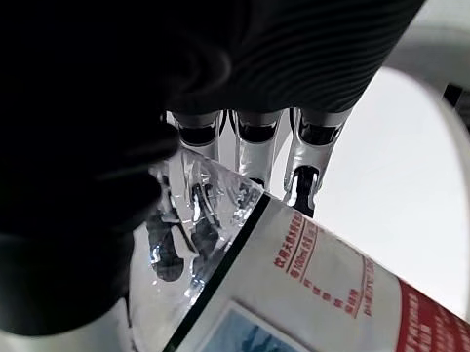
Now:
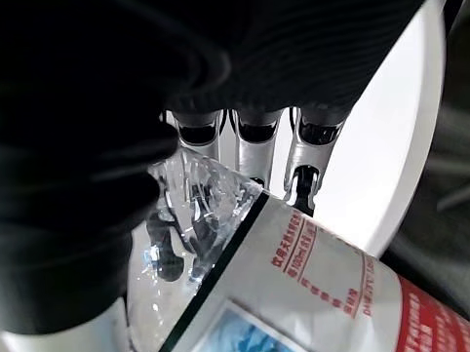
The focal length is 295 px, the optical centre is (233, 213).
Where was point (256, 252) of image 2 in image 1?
moved
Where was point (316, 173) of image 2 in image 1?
on the gripper
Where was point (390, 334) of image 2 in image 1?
moved
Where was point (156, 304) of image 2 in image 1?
moved
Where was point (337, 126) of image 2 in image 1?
on the gripper
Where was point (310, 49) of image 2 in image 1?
on the gripper
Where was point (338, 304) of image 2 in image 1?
moved
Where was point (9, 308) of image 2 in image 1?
on the gripper
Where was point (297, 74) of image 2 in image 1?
on the gripper
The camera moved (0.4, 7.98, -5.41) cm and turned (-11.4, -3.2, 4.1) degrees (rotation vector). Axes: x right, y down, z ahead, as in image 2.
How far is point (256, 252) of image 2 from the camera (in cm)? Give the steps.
In image 1: it moved, so can't triangulate
Depth ≈ 9.3 cm
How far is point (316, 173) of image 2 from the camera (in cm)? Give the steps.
In image 1: it moves with the camera, so can't triangulate
Depth ≈ 14.5 cm
